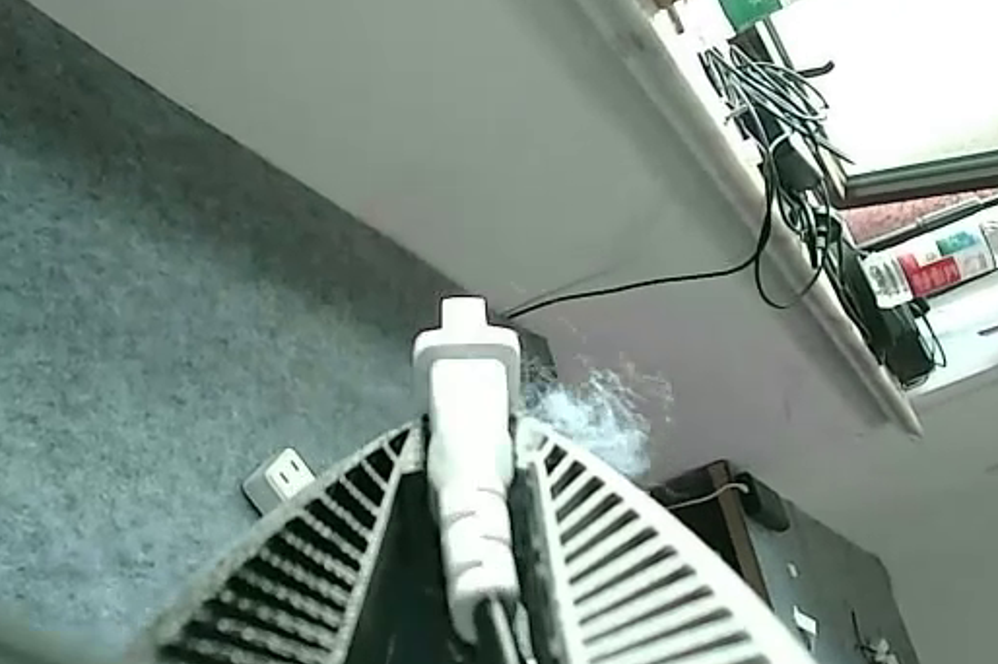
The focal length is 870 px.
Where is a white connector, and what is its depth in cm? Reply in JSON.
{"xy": [466, 360], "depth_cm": 14.0}
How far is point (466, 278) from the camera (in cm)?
76.8
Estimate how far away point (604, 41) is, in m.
0.613
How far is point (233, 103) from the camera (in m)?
0.586
